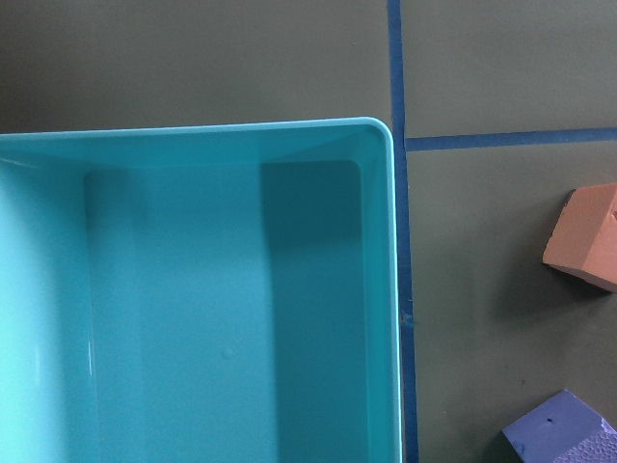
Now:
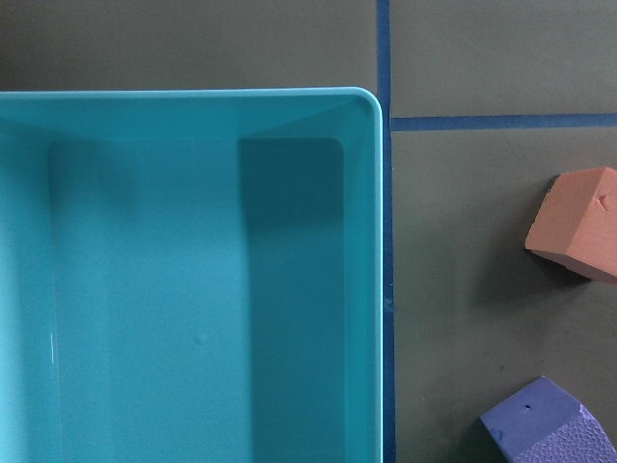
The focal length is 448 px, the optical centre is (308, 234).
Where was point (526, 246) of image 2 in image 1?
[544, 260]
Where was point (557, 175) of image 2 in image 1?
[573, 189]
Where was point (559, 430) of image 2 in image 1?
[581, 445]
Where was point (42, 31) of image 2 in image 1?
[78, 69]
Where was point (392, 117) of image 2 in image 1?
[407, 137]
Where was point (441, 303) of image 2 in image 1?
[460, 317]
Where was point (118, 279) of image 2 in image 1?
[149, 297]
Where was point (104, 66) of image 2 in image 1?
[135, 99]
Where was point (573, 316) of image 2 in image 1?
[594, 330]
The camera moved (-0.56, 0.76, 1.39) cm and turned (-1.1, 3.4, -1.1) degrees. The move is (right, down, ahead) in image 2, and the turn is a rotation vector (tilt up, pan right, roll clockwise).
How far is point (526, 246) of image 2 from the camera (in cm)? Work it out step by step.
Match in image 1: (544, 260)
Lens distortion: small
Without the rotation = (544, 260) rotated by (1.1, -3.4, 1.1) degrees = (510, 255)
Parallax in x = 510 - 526 = -16 px
Pixels from centre = 510 - 308 = 202 px
Depth = (focal length * move right - pixels from centre * move ahead) / parallax = (448 * (-0.56) - 202 * 1.39) / (-16) = (-250.88 - 280.78) / (-16) = -531.66 / (-16) = 33.2 cm
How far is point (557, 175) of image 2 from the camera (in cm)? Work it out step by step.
Match in image 1: (573, 189)
Lens distortion: small
Without the rotation = (573, 189) rotated by (1.1, -3.4, 1.1) degrees = (540, 187)
Parallax in x = 540 - 557 = -17 px
Pixels from centre = 540 - 308 = 232 px
Depth = (focal length * move right - pixels from centre * move ahead) / parallax = (448 * (-0.56) - 232 * 1.39) / (-17) = (-250.88 - 322.48) / (-17) = -573.36 / (-17) = 33.7 cm
